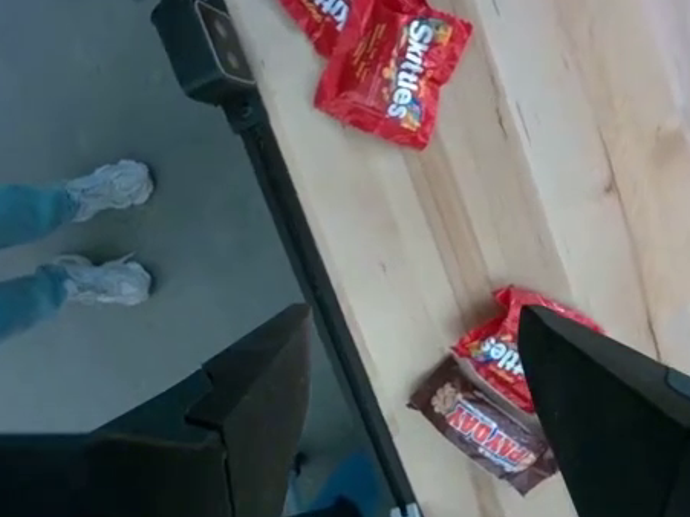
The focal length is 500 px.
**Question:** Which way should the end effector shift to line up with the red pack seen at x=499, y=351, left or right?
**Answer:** right

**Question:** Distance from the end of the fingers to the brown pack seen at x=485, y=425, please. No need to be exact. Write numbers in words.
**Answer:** twenty-two centimetres

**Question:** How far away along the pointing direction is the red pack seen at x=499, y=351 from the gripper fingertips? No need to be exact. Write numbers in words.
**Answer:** sixteen centimetres

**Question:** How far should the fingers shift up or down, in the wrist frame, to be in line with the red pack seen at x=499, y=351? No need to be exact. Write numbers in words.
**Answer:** eleven centimetres down

